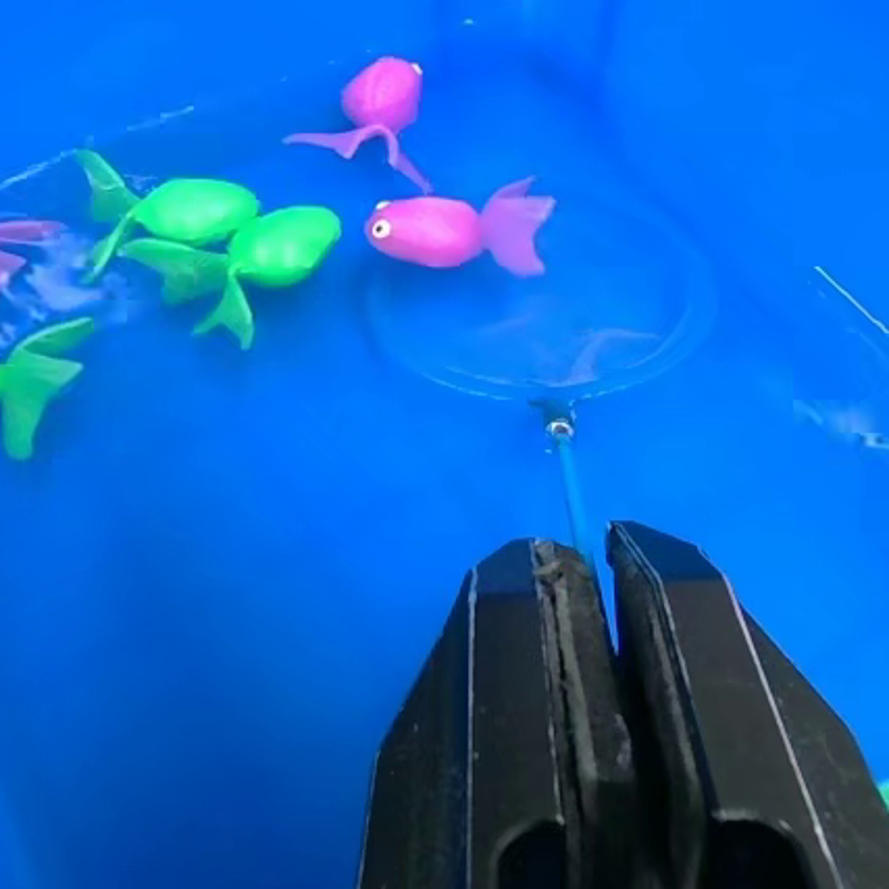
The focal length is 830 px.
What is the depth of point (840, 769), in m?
0.061
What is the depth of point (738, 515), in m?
0.156
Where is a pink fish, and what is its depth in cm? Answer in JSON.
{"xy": [434, 232], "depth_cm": 16.7}
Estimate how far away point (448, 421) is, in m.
0.161
